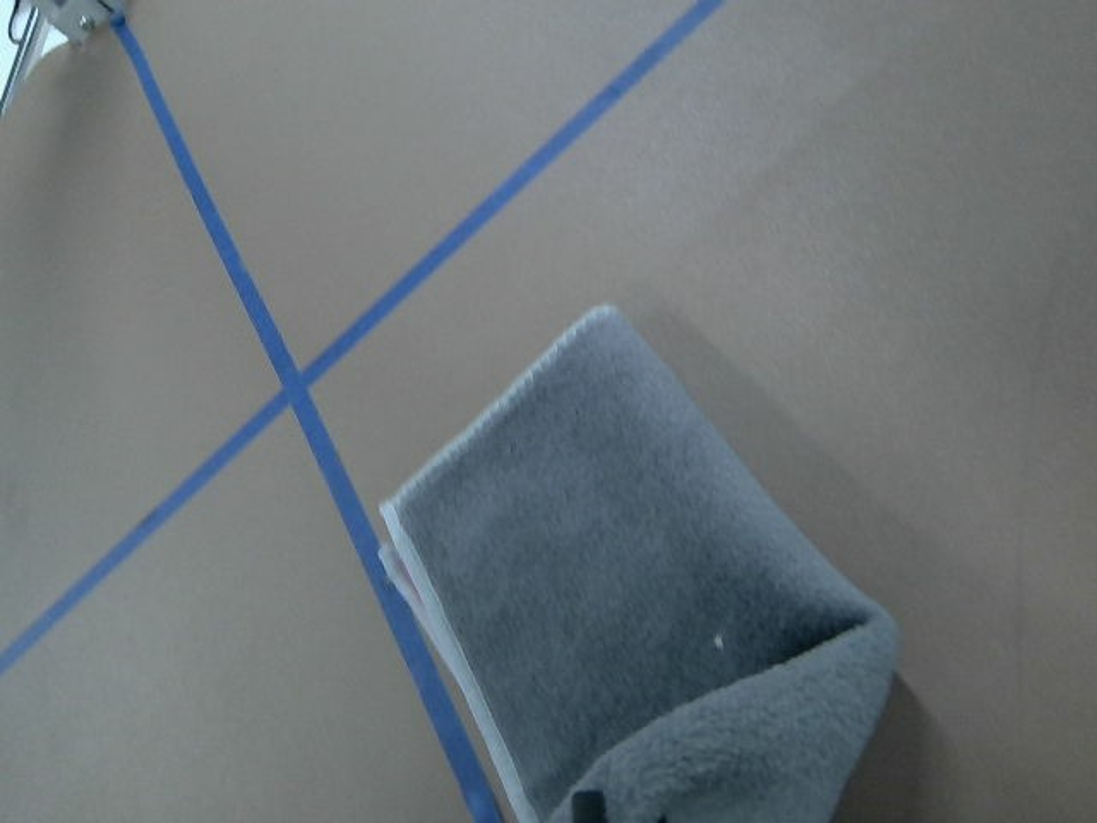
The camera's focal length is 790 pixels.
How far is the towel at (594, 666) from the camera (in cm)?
23.8
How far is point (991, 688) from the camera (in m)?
0.20
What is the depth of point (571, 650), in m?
0.24
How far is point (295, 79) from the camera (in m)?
0.43
